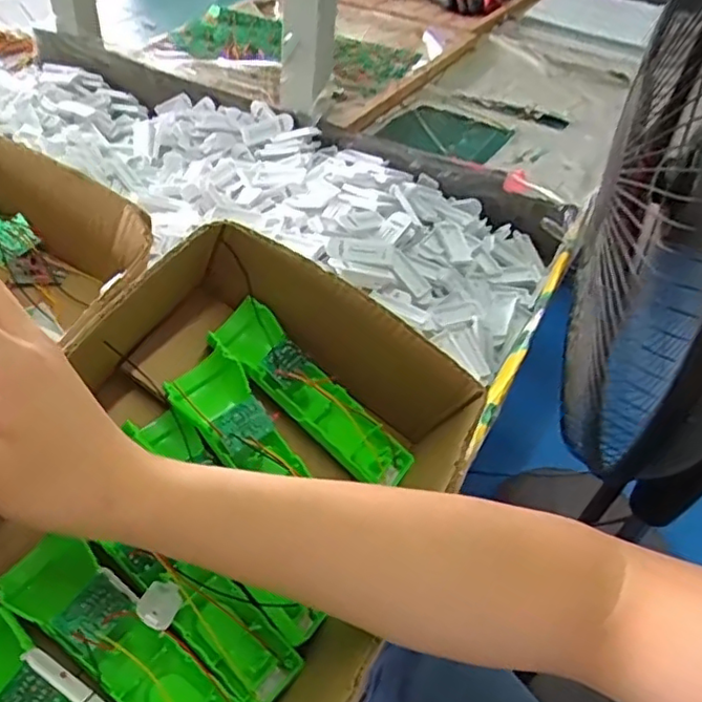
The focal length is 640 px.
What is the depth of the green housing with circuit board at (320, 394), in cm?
43.5
